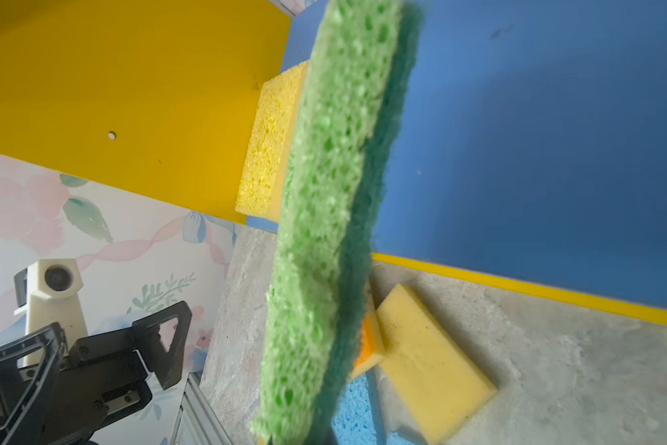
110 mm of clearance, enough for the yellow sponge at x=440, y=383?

yes

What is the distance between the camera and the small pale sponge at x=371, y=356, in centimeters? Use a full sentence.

The small pale sponge at x=371, y=356 appears at a camera distance of 30.4 cm.

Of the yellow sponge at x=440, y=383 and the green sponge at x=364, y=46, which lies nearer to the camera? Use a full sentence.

Of the yellow sponge at x=440, y=383 and the green sponge at x=364, y=46, the one in front from the camera's view is the green sponge.

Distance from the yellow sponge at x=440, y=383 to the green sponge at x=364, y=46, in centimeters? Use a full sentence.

The actual distance between the green sponge at x=364, y=46 and the yellow sponge at x=440, y=383 is close to 27.3 cm.

